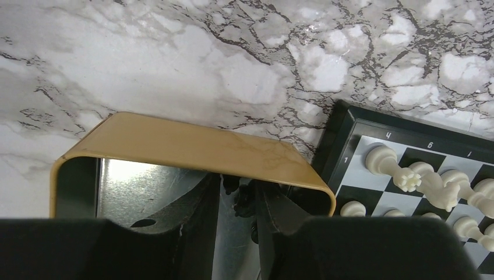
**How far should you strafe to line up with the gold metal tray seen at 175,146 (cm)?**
left 2.4 cm

